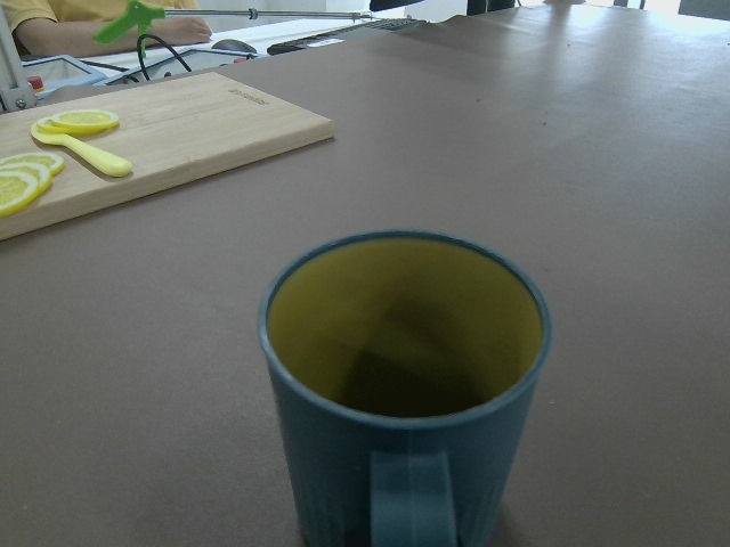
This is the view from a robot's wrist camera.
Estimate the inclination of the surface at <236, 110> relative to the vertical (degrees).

90 degrees

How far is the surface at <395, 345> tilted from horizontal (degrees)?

81 degrees

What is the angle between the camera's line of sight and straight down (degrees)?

55 degrees

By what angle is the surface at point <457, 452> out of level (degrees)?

88 degrees

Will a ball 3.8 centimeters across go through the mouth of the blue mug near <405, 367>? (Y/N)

Y

